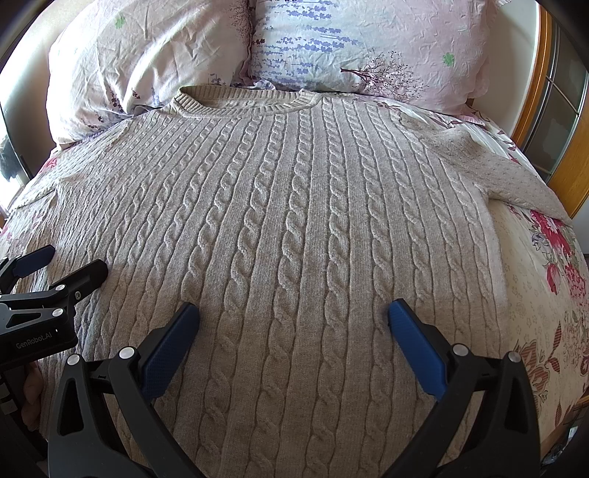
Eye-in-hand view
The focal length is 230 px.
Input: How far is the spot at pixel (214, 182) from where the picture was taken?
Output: About 171 mm.
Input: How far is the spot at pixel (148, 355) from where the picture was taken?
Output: About 62 mm.
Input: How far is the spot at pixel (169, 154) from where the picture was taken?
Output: About 205 mm.
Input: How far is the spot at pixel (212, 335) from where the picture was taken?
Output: About 102 mm.
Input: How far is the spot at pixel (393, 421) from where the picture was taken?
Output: About 75 mm.
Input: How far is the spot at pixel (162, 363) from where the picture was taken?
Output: About 67 mm.
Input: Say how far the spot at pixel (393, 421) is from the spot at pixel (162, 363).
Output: Best guess: 105 mm.
